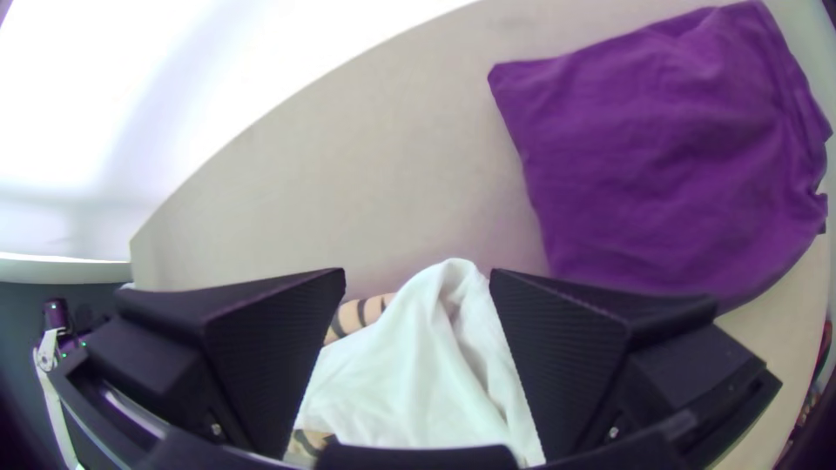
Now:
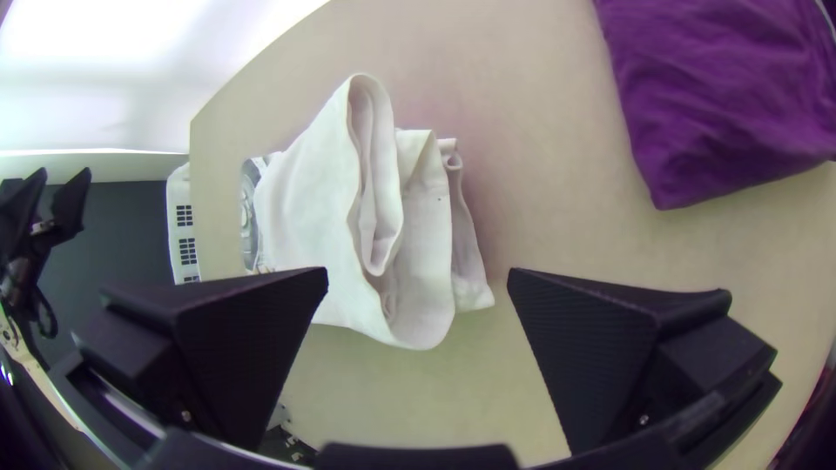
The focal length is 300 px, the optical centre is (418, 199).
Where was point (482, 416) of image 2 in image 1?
out of view
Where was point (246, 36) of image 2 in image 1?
[164, 165]
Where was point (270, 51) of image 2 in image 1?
[186, 190]
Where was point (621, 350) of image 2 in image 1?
on the gripper
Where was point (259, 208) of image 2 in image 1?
hidden
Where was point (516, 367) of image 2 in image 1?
out of view
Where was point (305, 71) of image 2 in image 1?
[219, 225]
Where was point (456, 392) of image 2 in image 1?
out of view
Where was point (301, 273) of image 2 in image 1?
on the gripper
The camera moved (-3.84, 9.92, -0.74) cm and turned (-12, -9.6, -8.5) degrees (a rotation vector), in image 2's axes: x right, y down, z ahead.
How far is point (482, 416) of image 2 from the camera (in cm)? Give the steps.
In image 1: out of view, so can't triangulate
Estimated depth ≈ 24.8 cm
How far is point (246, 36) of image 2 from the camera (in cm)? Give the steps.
In image 1: (164, 165)
Lens distortion: too large to triangulate
Estimated depth ≈ 43.3 cm
